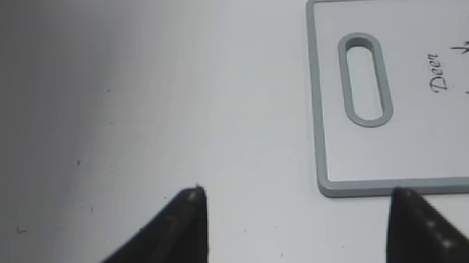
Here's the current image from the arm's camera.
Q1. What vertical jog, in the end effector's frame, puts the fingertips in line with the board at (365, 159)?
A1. Down 11 centimetres.

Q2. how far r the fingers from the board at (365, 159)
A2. About 28 centimetres.

